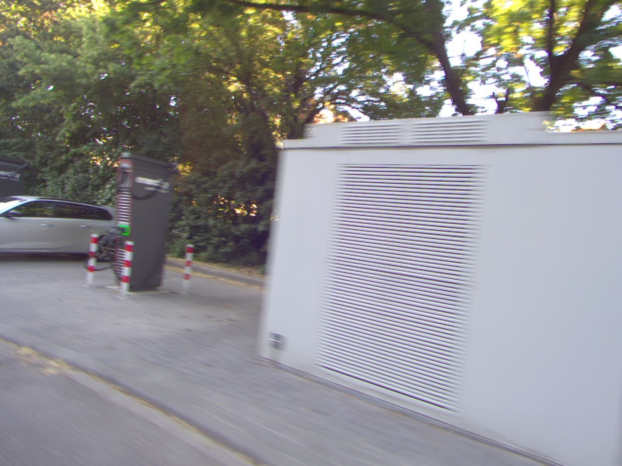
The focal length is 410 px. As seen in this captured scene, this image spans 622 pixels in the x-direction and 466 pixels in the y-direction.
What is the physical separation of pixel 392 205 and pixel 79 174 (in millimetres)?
16182

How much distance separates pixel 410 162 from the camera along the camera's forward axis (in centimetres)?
361

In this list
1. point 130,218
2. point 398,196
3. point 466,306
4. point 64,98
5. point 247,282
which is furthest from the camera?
point 64,98

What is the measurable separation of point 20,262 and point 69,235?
1.13 metres

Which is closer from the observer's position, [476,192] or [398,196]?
[476,192]

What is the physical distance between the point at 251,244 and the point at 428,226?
33.2ft

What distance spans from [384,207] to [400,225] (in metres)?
0.22

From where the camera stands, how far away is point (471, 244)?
3.24m

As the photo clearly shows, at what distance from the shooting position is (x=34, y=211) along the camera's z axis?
10.8m

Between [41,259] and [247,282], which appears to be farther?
[41,259]

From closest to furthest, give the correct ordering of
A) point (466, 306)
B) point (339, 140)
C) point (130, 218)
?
point (466, 306), point (339, 140), point (130, 218)

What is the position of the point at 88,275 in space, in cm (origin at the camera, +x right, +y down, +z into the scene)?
(-470, 88, 907)

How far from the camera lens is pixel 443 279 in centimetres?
333

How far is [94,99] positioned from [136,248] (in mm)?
7437

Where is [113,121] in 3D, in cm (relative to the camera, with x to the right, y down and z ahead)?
(-689, -378, 1503)

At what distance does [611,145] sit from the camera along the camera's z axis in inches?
107

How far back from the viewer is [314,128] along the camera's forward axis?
423 centimetres

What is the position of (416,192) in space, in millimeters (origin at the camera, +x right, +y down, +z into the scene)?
(935, -339, 3520)

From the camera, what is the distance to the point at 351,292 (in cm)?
385

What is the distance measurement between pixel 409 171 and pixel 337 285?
1256 mm

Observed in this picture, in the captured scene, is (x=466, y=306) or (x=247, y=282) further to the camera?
(x=247, y=282)

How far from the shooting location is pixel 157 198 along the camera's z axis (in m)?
7.72

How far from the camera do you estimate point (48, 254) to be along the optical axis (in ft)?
32.7
